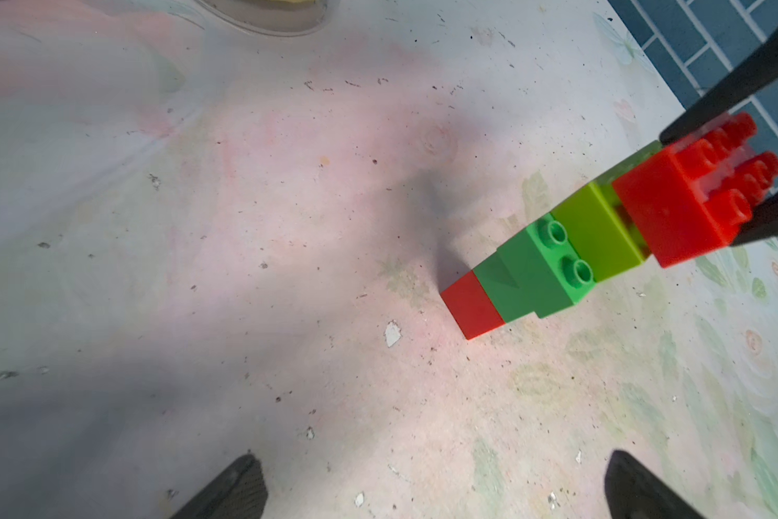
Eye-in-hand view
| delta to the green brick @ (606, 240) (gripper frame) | Right by 6.2 cm, up by 3.6 cm, forward by 5.2 cm |
